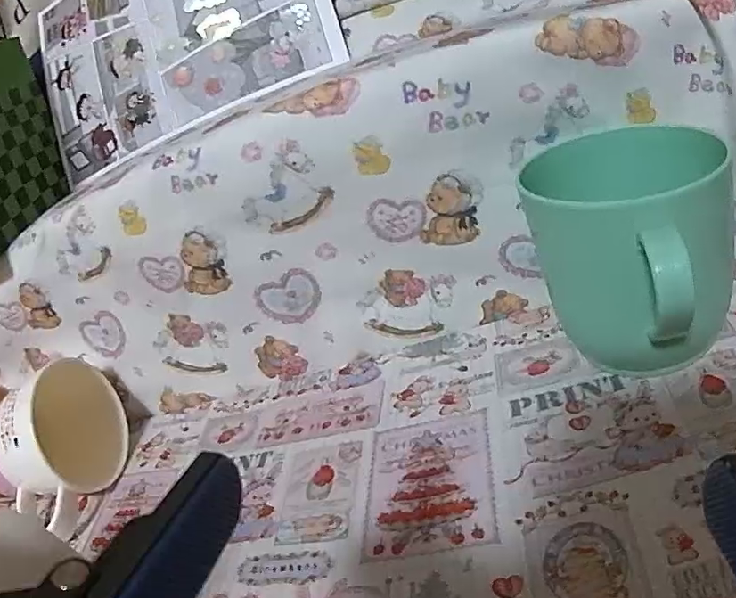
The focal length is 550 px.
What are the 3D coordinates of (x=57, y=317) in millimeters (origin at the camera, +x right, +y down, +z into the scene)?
(-202, 12, 312)

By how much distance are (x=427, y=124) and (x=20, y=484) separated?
0.314m

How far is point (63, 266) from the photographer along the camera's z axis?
0.289 metres

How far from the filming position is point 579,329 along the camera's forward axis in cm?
22.2

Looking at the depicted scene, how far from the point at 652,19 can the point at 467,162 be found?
11.3 centimetres

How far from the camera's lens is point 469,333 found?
0.291 metres

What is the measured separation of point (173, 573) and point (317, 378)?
23.3 cm

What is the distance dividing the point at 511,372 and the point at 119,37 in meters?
0.343

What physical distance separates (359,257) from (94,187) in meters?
0.169

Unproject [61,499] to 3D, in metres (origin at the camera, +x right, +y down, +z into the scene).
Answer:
(-0.177, 0.108, 0.257)

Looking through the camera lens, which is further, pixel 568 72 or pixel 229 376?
pixel 229 376

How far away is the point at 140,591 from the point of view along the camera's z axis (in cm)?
7.0

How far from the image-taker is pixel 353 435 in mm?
257

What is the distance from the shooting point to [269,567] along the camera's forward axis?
20.4 centimetres

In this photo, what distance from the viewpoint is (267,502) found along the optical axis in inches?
9.38

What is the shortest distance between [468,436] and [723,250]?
131mm

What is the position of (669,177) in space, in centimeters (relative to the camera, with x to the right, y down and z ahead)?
(13.9, -5.8, 22.3)

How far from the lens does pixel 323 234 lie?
0.889 feet

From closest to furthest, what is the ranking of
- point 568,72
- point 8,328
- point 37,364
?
1. point 568,72
2. point 8,328
3. point 37,364

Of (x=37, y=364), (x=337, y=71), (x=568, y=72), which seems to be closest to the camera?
(x=568, y=72)

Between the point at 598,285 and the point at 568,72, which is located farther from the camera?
the point at 568,72

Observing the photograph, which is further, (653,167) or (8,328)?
(8,328)

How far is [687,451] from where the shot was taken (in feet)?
0.560
